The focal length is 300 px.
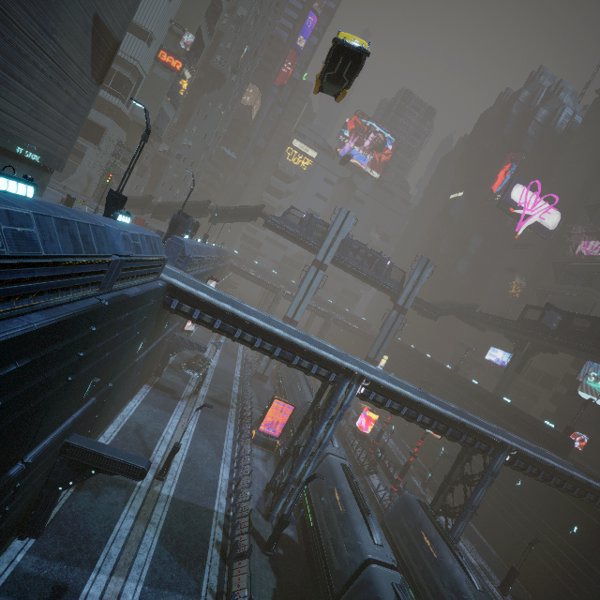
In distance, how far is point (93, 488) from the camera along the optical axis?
1655 cm

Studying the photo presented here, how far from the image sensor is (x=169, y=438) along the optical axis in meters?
23.2

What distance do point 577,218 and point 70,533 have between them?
268ft

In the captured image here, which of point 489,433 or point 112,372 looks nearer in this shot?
point 112,372

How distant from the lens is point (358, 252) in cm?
4903

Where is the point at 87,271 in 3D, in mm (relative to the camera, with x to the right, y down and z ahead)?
(-5950, -801, 8406)

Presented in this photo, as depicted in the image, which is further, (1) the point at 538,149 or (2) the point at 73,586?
(1) the point at 538,149

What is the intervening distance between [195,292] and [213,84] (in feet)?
190

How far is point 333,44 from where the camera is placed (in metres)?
12.4

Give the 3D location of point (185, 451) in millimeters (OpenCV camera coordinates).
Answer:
(-8697, 11466, 22719)

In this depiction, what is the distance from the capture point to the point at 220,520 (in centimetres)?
1864

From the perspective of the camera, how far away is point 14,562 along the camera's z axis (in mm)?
12133

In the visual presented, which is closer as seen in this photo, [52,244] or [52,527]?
[52,244]

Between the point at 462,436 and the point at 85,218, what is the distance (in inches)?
995

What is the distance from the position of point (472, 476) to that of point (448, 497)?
18.1 meters

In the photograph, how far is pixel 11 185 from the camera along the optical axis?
6.75 metres

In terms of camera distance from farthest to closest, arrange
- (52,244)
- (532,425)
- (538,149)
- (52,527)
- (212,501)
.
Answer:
1. (538,149)
2. (532,425)
3. (212,501)
4. (52,527)
5. (52,244)

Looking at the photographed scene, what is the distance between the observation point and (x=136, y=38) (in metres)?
36.7

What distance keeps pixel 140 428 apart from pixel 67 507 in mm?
7606

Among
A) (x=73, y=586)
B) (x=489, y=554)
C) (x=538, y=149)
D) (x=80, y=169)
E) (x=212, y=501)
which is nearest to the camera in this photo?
(x=73, y=586)

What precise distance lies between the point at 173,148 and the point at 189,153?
2971 mm

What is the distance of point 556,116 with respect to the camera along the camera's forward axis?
7512 cm

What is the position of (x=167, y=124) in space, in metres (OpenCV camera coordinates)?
(-20.35, -26.97, 46.03)
